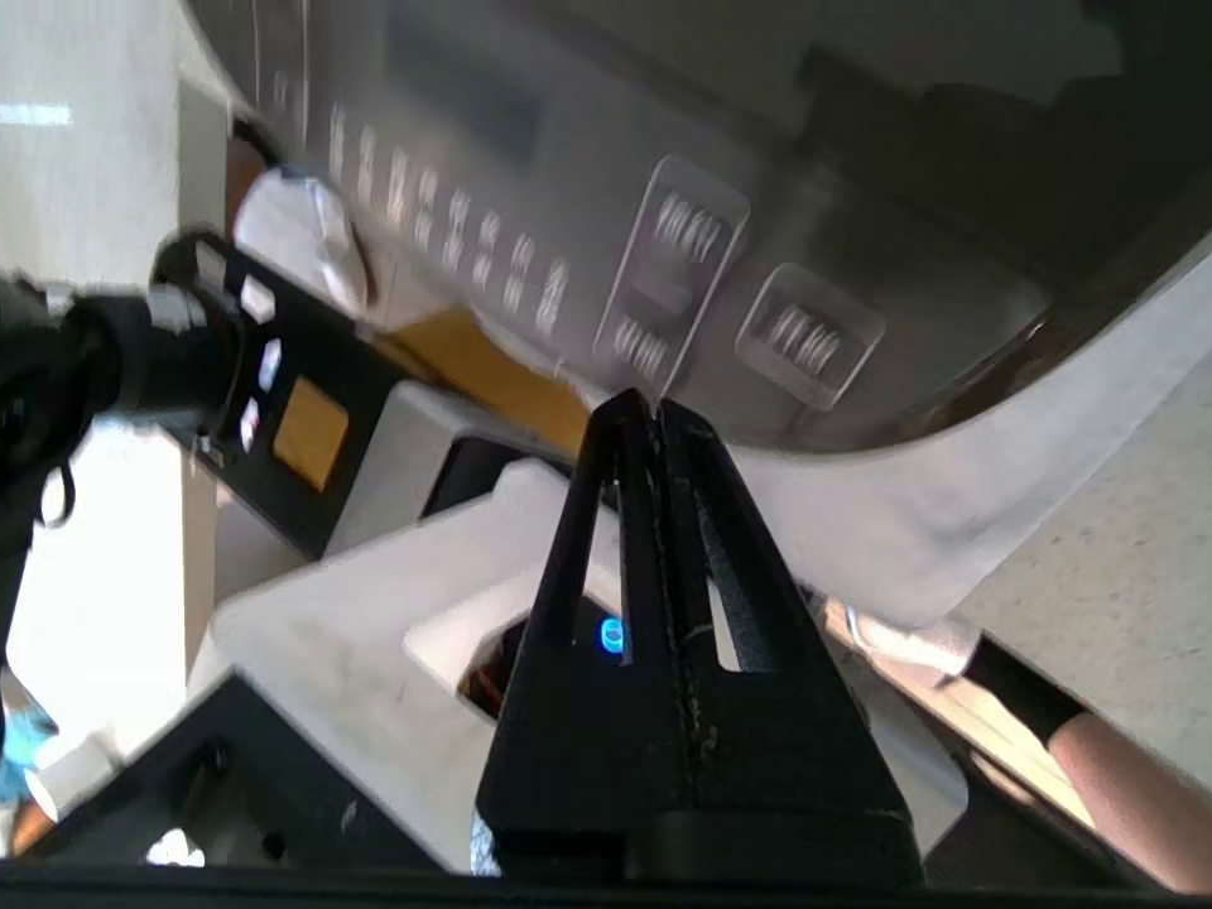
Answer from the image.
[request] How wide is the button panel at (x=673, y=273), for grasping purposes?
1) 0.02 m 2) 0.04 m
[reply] 1) 0.02 m
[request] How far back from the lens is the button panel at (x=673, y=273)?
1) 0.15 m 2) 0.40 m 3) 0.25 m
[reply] 1) 0.15 m
